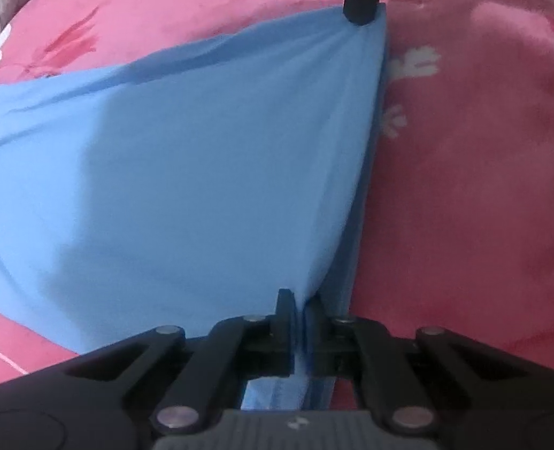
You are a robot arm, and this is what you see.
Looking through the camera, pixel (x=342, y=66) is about 238 millimetres away.
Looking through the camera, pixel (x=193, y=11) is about 350 millimetres away.
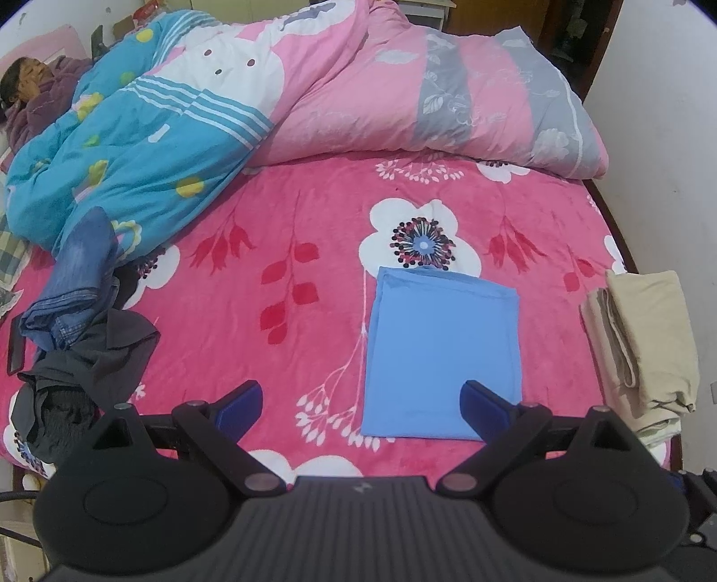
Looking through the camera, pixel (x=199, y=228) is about 618 millimetres away.
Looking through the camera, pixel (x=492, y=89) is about 668 millimetres away.
